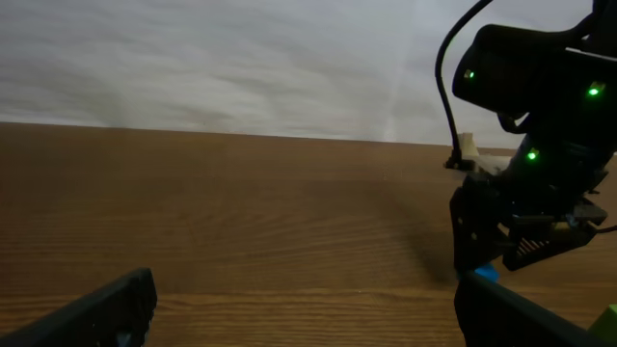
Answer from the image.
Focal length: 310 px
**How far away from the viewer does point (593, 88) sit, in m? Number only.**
0.210

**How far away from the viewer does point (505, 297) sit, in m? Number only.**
0.075

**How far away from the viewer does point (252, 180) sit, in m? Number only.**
0.485

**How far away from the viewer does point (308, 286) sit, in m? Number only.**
0.318

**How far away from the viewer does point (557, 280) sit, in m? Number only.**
0.357

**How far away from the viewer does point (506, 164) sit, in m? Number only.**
0.318

